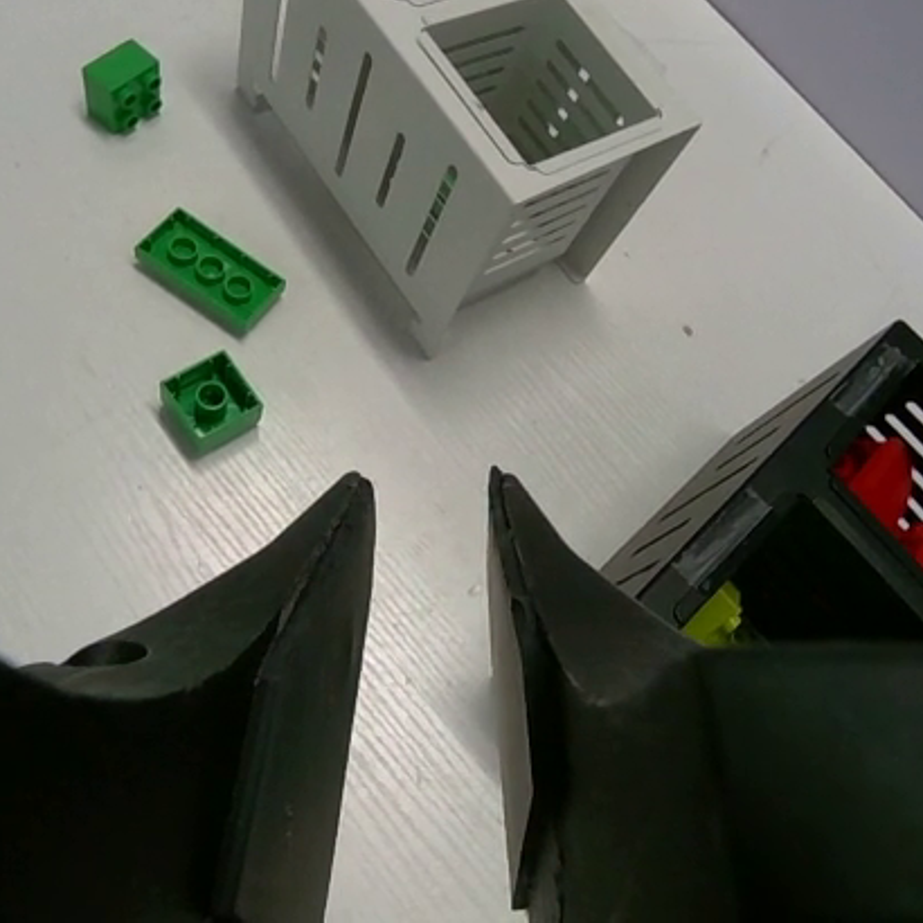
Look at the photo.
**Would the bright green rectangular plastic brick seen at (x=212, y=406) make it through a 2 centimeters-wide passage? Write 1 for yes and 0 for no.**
0

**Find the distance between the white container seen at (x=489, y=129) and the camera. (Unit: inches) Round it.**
13 inches

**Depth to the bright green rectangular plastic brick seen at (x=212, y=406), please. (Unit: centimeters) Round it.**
38 centimeters

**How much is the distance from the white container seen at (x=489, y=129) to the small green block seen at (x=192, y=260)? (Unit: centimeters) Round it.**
16 centimeters

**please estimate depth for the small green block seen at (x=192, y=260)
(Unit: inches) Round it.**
16 inches

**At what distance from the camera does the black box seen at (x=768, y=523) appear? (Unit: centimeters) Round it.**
30 centimeters

